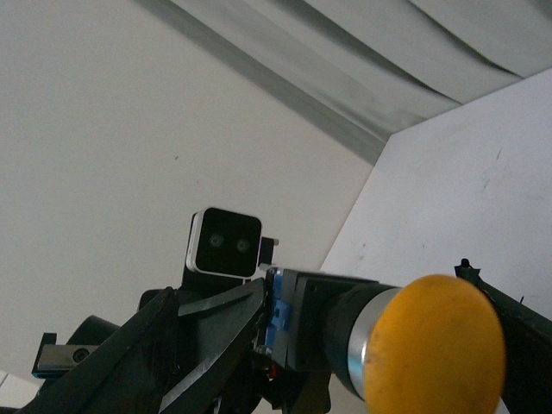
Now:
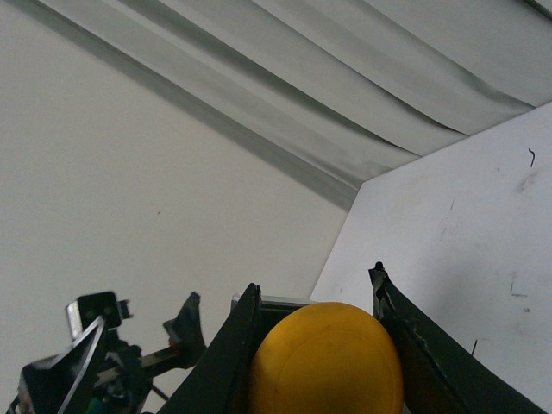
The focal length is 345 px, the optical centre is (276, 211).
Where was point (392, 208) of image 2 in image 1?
[426, 160]
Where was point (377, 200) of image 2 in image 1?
[407, 152]
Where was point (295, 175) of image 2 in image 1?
[320, 124]
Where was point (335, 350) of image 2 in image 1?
moved
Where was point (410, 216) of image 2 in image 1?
[447, 167]
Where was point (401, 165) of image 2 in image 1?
[437, 114]
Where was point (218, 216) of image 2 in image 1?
[238, 163]
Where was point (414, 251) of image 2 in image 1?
[450, 204]
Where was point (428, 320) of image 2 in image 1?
on the gripper
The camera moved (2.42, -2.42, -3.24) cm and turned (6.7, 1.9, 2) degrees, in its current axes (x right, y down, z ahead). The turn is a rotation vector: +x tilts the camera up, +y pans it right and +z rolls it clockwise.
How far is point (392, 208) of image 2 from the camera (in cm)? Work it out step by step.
Same point in image 1: (426, 160)
Lens distortion: small
Without the rotation = (426, 160) rotated by (-6.7, -1.9, -2) degrees = (410, 196)
Shift in x = 410 − 392 = 18 px
Pixels from centre = 410 − 276 = 134 px
Depth = (focal length × move right − pixels from centre × move ahead) ÷ shift = (345 × 2.42 − 134 × (-3.24)) ÷ 18 = (834.9 − (-434.16)) ÷ 18 = 1269.06 ÷ 18 = 70.5 cm
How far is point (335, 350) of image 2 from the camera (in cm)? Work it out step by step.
Same point in image 1: it moved, so can't triangulate
Depth by eye ≈ 7.2 cm
